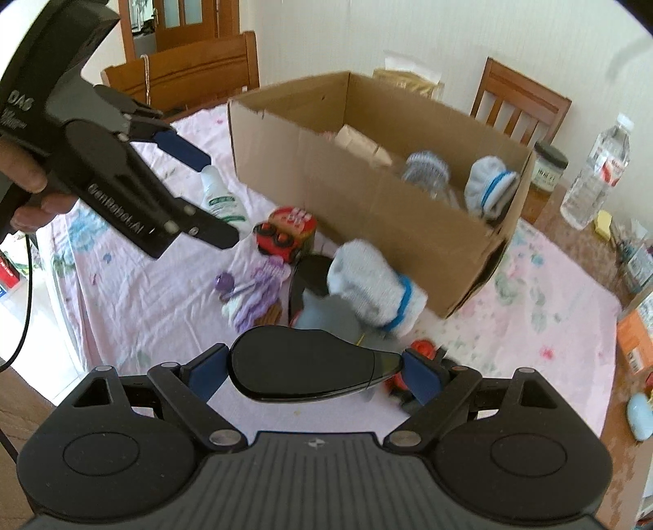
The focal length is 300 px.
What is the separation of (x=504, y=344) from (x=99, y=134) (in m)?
0.331

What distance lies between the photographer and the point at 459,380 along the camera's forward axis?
0.080 meters

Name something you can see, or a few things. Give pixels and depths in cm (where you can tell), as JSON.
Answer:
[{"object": "black glasses case", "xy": [306, 367]}, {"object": "red toy car", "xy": [285, 232], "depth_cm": 26.0}, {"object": "water bottle", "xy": [596, 179]}, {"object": "white sock", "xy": [376, 285], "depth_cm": 19.8}, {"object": "box", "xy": [408, 228], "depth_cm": 21.1}, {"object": "jar", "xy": [547, 175], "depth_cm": 38.1}]

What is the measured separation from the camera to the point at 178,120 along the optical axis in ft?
1.530

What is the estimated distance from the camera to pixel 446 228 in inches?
7.39

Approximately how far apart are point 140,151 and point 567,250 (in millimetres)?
667

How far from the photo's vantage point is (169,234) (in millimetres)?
122

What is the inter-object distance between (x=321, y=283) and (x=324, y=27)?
1.691 m

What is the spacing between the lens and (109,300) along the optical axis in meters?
0.237

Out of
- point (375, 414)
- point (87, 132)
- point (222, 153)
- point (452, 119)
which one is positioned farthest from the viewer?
point (222, 153)

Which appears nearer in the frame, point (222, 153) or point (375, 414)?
point (375, 414)

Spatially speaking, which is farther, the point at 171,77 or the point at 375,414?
the point at 171,77

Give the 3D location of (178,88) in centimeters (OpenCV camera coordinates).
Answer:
(-32.0, -44.4, 55.0)

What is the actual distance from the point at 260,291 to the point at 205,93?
64.6 cm

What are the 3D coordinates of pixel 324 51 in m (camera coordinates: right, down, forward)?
(0.048, -1.271, 1.345)

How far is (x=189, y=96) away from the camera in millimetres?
583

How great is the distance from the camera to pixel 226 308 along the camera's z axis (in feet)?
0.717

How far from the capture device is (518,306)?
0.853ft
